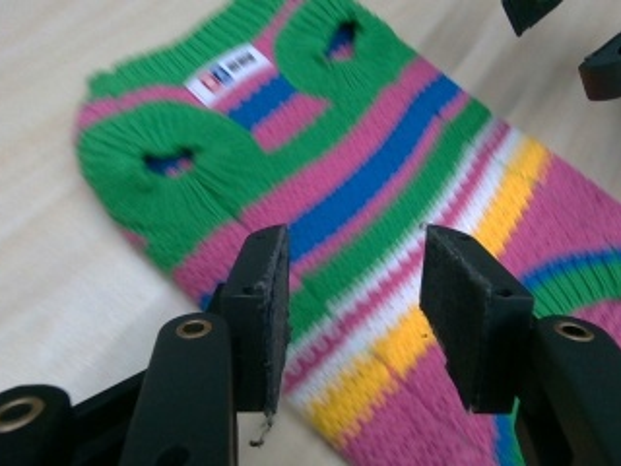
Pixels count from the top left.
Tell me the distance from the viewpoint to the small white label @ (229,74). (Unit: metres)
0.191 metres
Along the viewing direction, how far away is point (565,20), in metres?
0.259 metres
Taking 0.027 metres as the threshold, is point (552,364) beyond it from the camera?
Yes
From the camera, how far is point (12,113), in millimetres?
172 millimetres
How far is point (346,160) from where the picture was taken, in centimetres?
18.0 centimetres
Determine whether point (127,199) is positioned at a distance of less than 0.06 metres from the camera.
No
